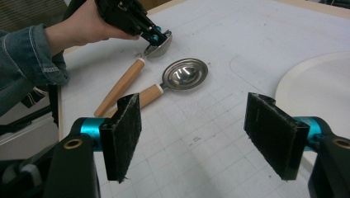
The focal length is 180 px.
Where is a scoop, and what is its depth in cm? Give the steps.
Position in the image: (185, 73)
Edge pixels: (141, 91), (206, 66)
Span in pixels = √((206 − 141)² + (91 − 66)²) = 70 px
Real span ≈ 10.9 cm
Distance from the camera = focal length × real span / span in pixels = 180 × 10.9 / 70 = 28.0 cm
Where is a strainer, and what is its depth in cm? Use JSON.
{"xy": [161, 50], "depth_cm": 35.2}
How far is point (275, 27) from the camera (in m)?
0.339
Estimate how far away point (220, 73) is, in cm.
28.6
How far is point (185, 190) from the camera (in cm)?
18.1
